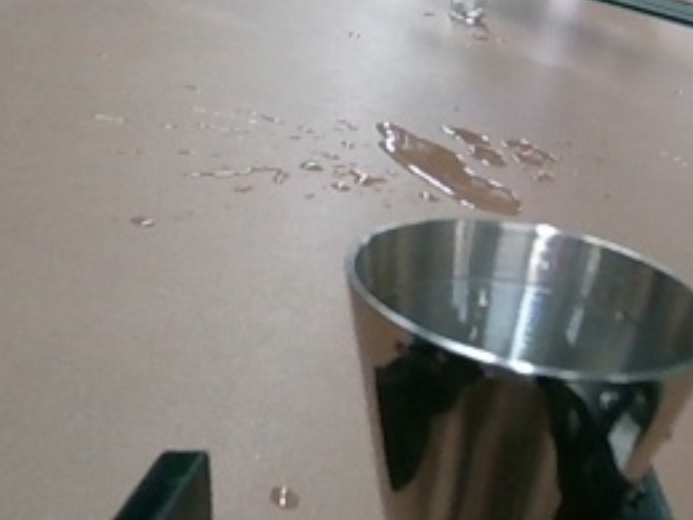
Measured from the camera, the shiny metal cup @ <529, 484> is 14.1 cm away.
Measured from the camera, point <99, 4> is 77.8 cm away.
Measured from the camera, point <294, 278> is 40.9 cm away.
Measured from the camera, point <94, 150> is 49.1 cm away.
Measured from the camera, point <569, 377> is 13.0 cm away.
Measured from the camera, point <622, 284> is 17.5 cm away.
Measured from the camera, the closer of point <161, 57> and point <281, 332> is point <281, 332>.
